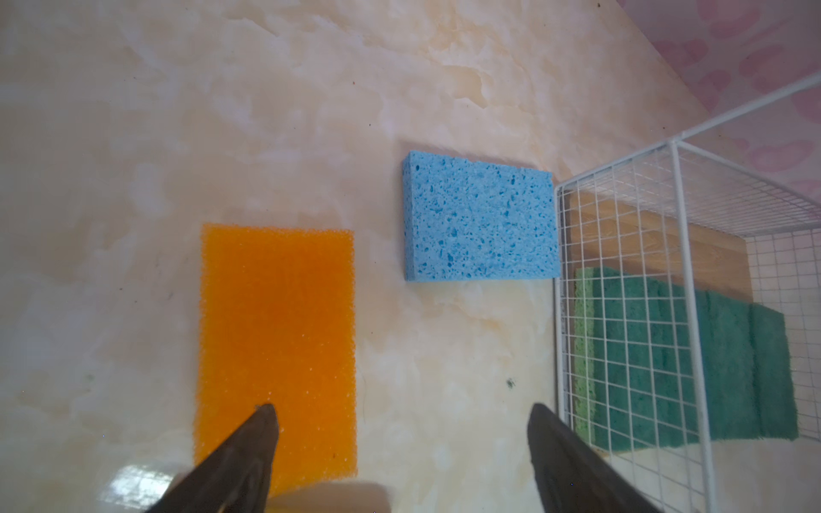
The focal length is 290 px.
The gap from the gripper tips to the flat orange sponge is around 2.7 inches.
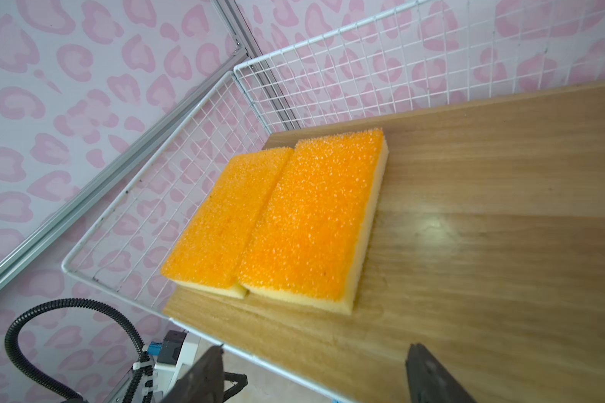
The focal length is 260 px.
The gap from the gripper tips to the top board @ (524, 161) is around 5.8 inches.
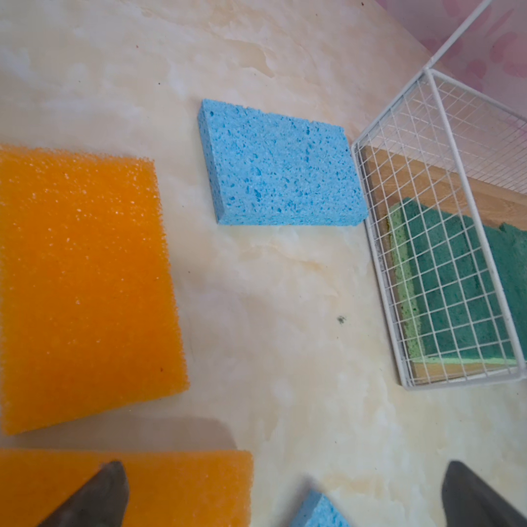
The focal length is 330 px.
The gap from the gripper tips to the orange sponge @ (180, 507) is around 2.7 inches.
